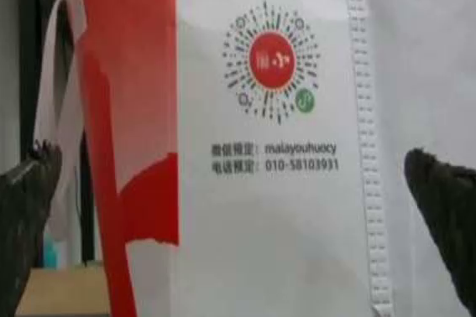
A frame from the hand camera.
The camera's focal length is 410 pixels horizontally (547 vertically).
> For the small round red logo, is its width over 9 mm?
Yes.
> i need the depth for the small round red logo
The camera is 191 mm from the small round red logo.
